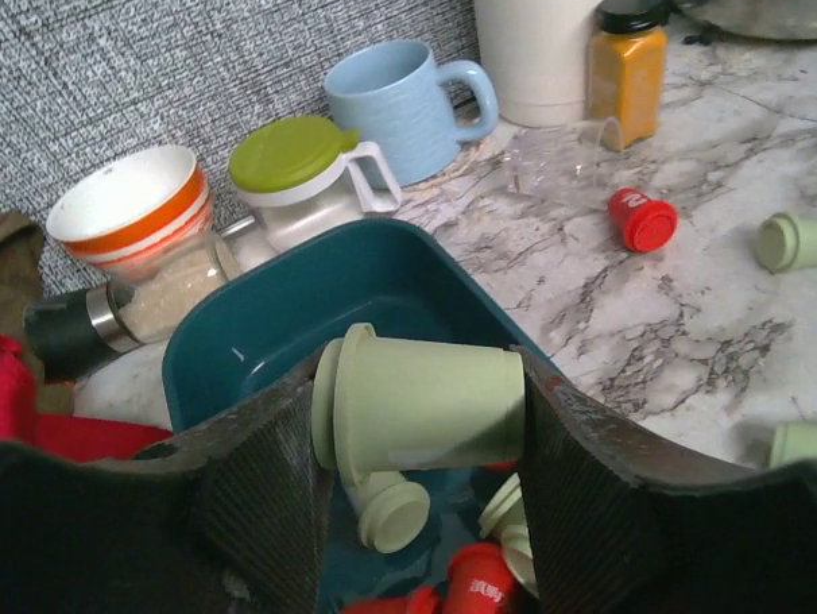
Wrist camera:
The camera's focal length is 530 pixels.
Seen from the wrist camera, should the robot steer its gripper right or left to approach the red pod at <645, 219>?
right
If one sentence says the bowl at <112, 232> is not left of centre and another says the bowl at <112, 232> is not right of centre, which sentence is correct, the second or the first?
the second
